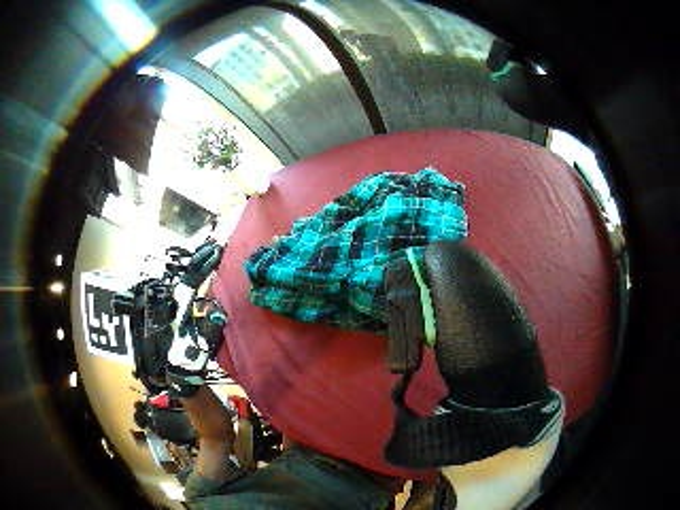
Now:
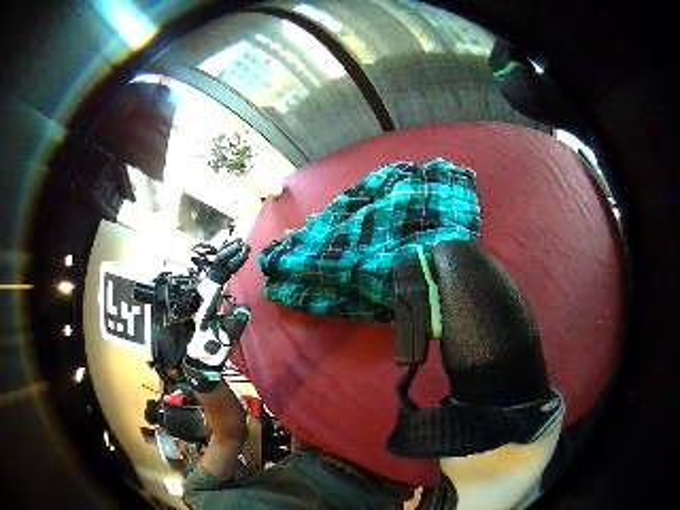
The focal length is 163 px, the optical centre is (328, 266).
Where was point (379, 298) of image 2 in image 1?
[368, 310]
